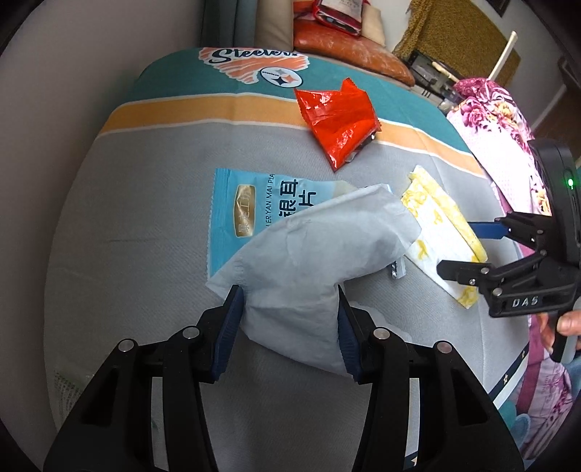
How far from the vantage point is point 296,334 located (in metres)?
0.096

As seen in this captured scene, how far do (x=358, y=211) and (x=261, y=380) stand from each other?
0.107 meters

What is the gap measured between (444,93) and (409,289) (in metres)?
1.709

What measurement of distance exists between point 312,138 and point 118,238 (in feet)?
0.608

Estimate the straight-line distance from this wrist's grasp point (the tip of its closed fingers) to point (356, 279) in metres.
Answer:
0.052

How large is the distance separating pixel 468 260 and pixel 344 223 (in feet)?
0.618

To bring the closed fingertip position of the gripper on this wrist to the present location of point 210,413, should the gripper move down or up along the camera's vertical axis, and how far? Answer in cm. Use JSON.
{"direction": "down", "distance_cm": 6.7}

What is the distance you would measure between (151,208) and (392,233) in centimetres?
15.6

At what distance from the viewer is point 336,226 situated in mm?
98

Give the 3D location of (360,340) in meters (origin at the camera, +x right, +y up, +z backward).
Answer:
(0.027, -0.036, -0.068)

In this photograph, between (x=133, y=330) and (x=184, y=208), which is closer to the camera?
(x=133, y=330)

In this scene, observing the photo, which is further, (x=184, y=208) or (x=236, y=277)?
(x=184, y=208)

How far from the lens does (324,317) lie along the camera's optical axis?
90 mm

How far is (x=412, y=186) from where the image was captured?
7.85 inches

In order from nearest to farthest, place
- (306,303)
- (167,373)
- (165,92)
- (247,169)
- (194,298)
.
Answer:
(167,373) < (306,303) < (194,298) < (247,169) < (165,92)

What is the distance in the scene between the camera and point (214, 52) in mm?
244

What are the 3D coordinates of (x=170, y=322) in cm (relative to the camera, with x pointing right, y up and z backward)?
(-6.6, -5.1, -11.1)

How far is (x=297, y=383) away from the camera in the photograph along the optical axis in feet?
0.362

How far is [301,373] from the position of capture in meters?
0.114

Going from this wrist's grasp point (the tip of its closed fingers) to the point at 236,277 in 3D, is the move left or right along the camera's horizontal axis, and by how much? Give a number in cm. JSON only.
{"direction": "left", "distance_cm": 2.4}

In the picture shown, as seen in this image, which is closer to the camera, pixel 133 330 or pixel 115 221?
pixel 133 330

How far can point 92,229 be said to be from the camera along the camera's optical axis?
0.396 feet

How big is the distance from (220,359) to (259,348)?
5.6 centimetres

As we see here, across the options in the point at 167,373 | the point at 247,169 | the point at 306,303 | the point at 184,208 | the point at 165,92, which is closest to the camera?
the point at 167,373

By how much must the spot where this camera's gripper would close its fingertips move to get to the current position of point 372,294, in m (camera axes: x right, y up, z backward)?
(0.061, -0.006, -0.012)

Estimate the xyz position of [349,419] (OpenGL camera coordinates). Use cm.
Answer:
(4.2, -11.9, -10.3)

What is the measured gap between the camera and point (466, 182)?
24.6 centimetres
